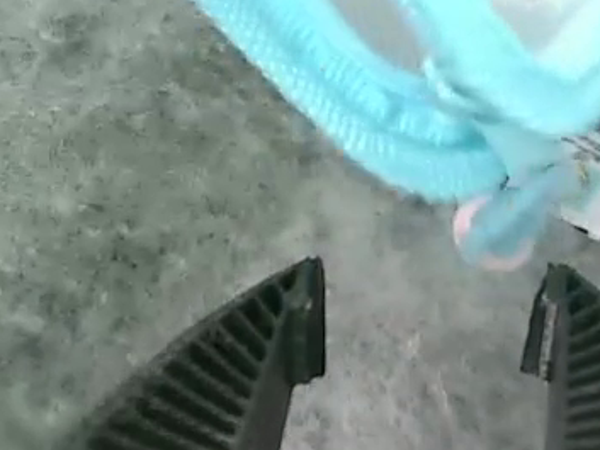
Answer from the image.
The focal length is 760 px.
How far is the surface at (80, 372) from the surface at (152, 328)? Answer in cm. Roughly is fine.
2

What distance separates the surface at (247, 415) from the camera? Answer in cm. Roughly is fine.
10

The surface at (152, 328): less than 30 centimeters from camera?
yep

